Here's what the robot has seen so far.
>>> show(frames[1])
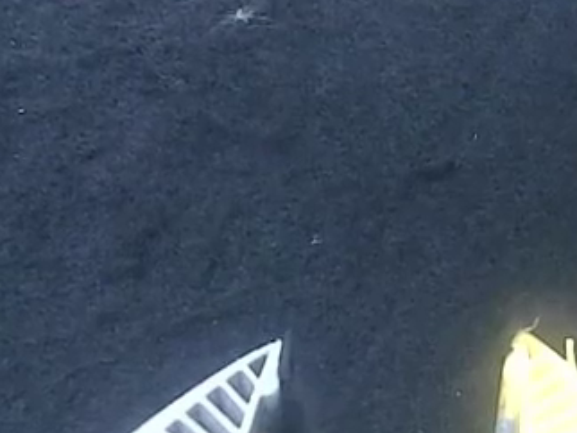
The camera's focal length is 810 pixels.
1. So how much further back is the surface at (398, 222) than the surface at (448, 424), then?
35 millimeters.
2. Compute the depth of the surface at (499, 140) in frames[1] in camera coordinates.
252 millimeters.
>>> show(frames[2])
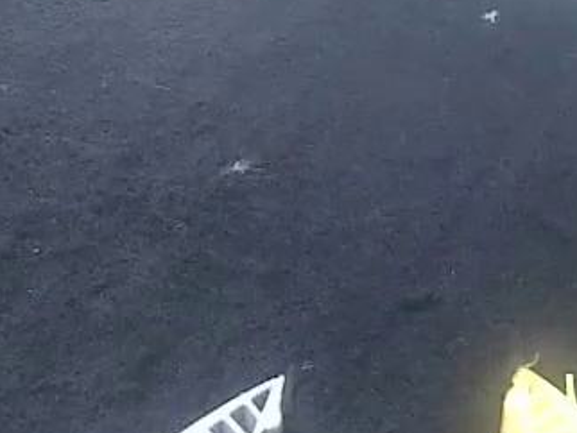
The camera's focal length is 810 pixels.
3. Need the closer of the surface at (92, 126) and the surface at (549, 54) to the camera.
The surface at (92, 126).
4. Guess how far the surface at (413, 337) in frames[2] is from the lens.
246 millimeters.
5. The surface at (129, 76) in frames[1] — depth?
257 millimeters.
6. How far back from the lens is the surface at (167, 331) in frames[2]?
240 millimeters.
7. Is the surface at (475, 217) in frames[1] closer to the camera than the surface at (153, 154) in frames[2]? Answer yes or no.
Yes.
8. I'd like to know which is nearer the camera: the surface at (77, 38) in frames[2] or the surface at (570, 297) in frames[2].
The surface at (570, 297) in frames[2].
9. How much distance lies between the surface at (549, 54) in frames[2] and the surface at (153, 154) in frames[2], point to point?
186 millimeters.
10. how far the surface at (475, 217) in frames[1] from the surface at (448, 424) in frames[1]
65 millimeters.
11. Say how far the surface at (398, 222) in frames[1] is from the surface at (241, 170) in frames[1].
48 millimeters.
